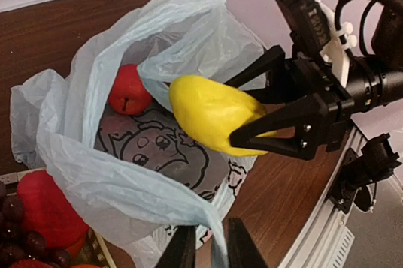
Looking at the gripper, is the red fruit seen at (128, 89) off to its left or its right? left
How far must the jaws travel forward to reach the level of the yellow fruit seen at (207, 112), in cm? 11.1 cm
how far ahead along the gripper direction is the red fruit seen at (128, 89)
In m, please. 0.265 m
